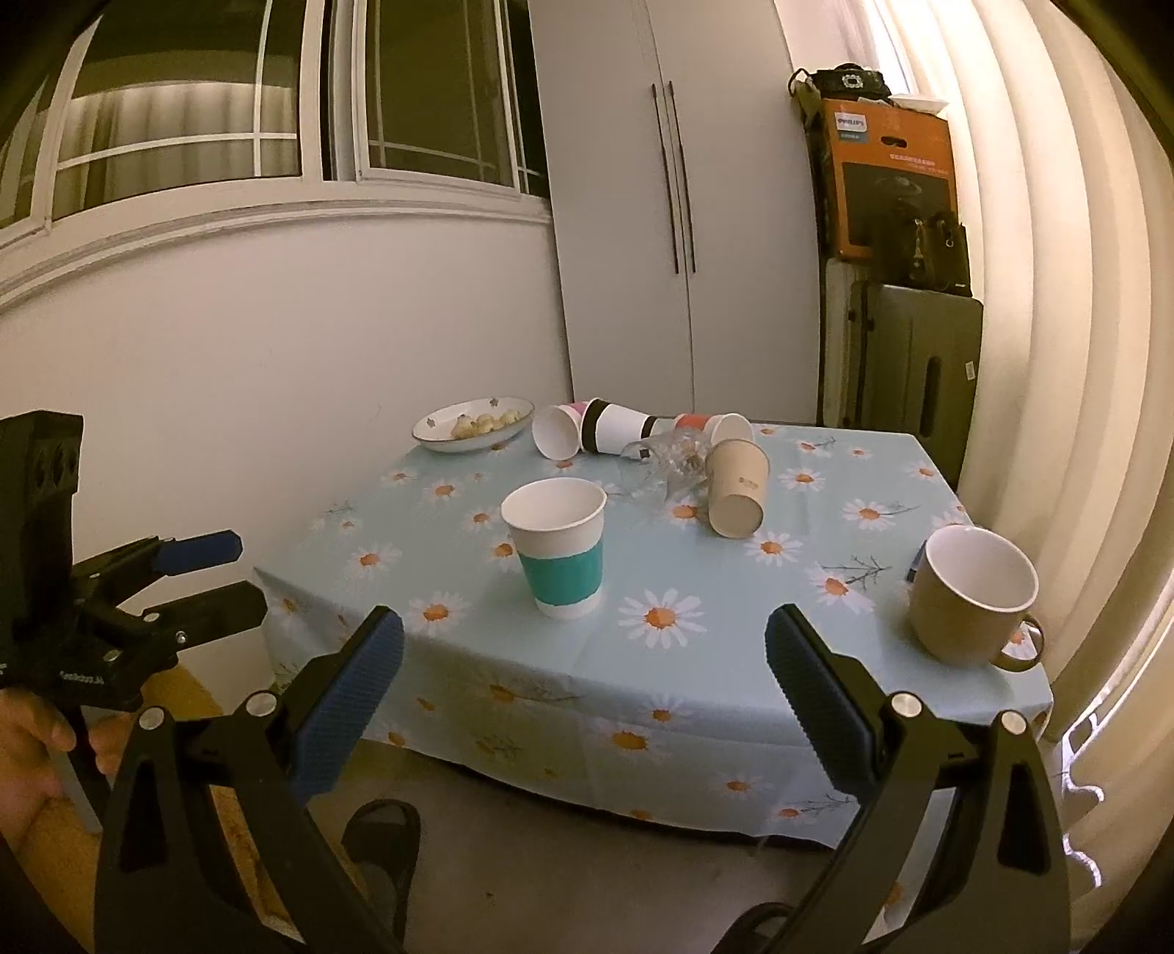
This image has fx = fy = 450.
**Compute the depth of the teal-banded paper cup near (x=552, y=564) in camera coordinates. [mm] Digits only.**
307

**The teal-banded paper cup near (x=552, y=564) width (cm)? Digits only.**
6

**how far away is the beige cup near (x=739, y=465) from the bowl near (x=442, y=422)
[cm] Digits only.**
54

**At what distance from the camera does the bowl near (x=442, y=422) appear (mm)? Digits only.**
765

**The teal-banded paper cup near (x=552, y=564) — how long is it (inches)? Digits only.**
4

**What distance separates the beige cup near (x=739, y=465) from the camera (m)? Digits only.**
0.41

